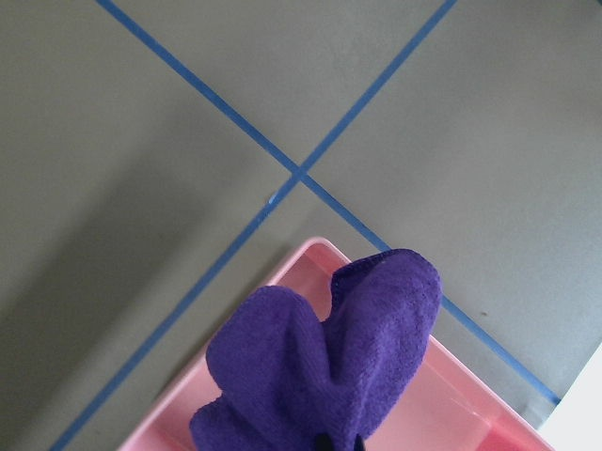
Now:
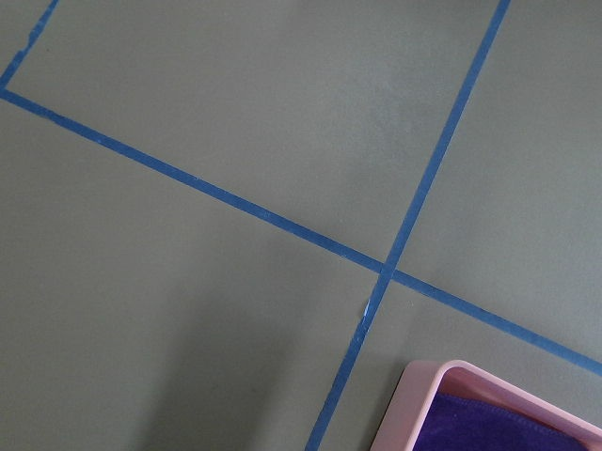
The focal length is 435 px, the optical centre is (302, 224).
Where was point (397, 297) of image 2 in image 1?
[300, 196]
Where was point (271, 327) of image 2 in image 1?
[189, 189]
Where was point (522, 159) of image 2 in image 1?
[436, 117]
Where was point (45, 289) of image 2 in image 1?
out of view
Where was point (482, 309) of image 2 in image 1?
[363, 225]
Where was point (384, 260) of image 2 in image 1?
[299, 164]
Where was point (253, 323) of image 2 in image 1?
[175, 182]
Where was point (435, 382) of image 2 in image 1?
[300, 249]
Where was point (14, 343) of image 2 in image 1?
out of view
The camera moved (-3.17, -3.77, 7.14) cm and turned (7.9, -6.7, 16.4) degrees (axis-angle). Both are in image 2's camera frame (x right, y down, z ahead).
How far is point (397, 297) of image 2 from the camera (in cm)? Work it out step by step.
Match in image 1: (300, 196)
Lens distortion: small
With the camera's turn undone = (300, 196) rotated by (-7.9, 6.7, -16.4) degrees = (351, 250)
Disparity in y = 250 - 297 = -47 px
Pixels from centre = 250 - 224 = 26 px
Depth = (focal length × move down - pixels from centre × move ahead) / disparity = (435 × (-3.77) - 26 × 7.14) / (-47) = (-1639.95 - 185.64) / (-47) = -1825.59 / (-47) = 38.8 cm
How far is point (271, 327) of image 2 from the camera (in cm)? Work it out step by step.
Match in image 1: (189, 189)
Lens distortion: small
With the camera's turn undone = (189, 189) rotated by (-7.9, 6.7, -16.4) degrees = (244, 274)
Disparity in y = 274 - 327 = -53 px
Pixels from centre = 274 - 224 = 50 px
Depth = (focal length × move down - pixels from centre × move ahead) / disparity = (435 × (-3.77) - 50 × 7.14) / (-53) = (-1639.95 - 357) / (-53) = -1996.95 / (-53) = 37.7 cm
